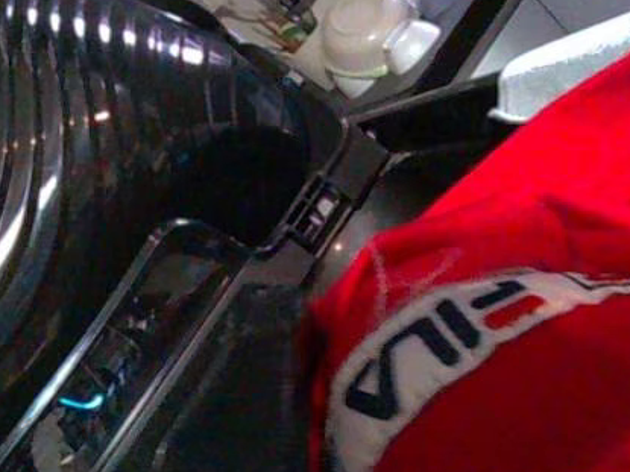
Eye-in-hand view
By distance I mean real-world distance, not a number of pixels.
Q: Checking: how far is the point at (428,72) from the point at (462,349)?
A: 73.4 cm
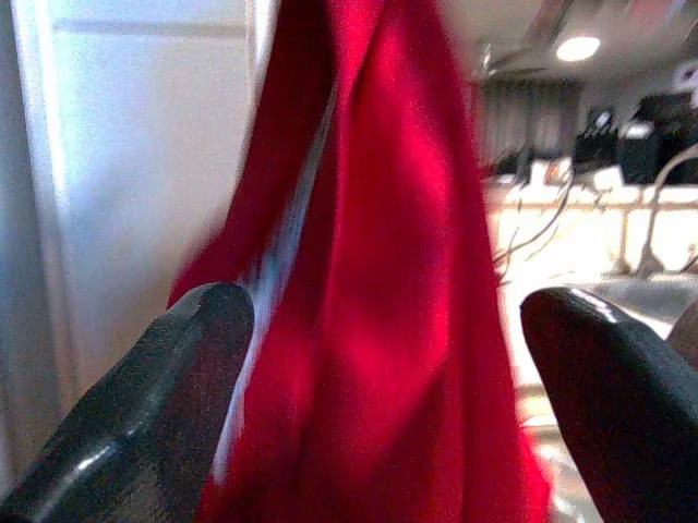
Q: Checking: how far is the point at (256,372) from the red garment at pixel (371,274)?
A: 3.7 cm
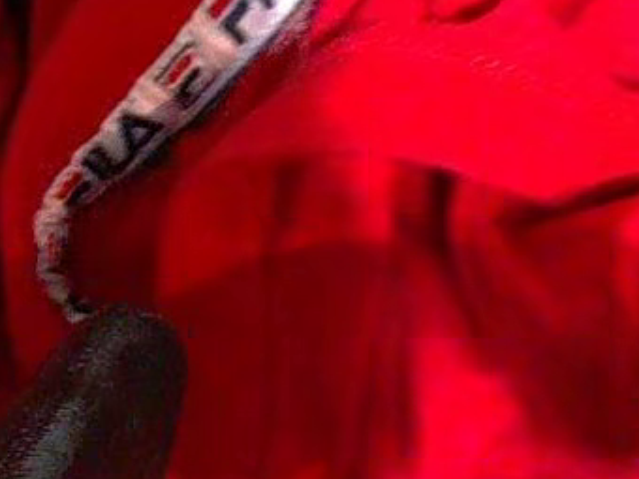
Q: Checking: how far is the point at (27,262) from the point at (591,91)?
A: 11.0 cm
